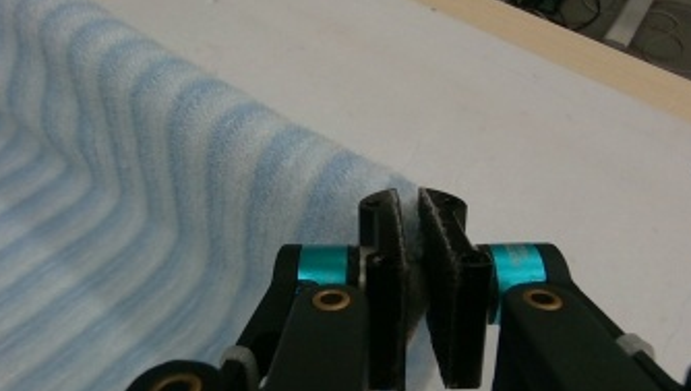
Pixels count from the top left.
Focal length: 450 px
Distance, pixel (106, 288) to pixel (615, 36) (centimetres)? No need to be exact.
152 cm
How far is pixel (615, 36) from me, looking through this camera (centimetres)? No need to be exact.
131 cm
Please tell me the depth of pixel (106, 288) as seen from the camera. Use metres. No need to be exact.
0.18 m
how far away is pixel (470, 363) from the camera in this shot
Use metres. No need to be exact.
0.08 m
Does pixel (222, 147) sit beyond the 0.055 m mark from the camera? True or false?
True
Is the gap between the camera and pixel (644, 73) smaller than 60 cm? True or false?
True
